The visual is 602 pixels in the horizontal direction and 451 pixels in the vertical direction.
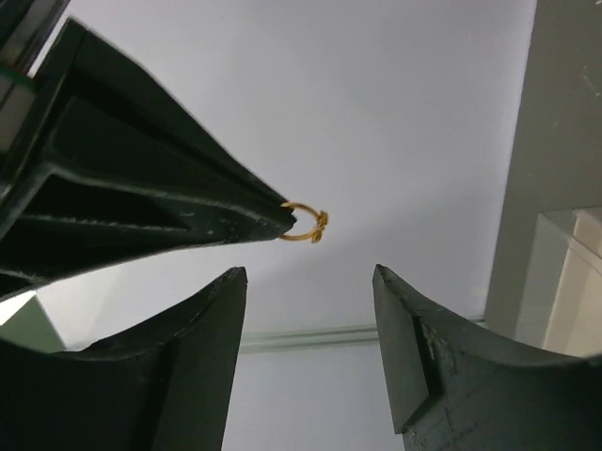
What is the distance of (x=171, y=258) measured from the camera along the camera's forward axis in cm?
74.7

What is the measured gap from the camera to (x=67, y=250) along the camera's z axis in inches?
4.76

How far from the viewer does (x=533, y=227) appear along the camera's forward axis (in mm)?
533

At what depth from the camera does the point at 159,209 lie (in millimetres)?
115

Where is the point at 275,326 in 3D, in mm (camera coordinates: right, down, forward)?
(-68, 225, 822)

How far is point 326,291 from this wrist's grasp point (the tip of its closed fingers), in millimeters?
633

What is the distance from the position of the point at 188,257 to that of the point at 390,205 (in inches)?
16.20

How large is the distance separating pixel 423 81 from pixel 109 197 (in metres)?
0.556

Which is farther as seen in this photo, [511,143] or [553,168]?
[511,143]

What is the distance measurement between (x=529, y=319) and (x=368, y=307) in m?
0.410

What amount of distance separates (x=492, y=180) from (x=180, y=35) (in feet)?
1.834

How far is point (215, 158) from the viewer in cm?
11.9

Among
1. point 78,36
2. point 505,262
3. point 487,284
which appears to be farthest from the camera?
point 487,284

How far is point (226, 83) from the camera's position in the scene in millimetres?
571

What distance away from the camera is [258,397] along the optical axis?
27.91 inches

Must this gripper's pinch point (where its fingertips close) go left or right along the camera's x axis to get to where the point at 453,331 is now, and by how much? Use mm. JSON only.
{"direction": "right", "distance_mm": 32}

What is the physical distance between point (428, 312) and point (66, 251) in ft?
0.377

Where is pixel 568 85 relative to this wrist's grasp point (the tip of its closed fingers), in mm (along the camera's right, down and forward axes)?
(308, -184, 277)

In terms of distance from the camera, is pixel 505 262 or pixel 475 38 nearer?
pixel 475 38

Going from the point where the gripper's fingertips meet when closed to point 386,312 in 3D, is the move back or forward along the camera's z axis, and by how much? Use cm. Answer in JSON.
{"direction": "back", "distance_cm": 2.7}

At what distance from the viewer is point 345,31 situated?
530 millimetres

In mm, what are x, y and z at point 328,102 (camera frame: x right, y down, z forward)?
(36, -195, 581)

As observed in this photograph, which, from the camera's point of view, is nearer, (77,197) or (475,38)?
(77,197)

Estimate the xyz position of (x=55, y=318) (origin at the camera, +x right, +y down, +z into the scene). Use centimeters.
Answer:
(-58.6, 21.7, 85.0)

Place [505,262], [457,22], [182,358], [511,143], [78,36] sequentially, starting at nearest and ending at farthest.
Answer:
[182,358] → [78,36] → [457,22] → [511,143] → [505,262]

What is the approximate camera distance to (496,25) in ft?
1.706

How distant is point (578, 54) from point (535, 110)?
0.099 m
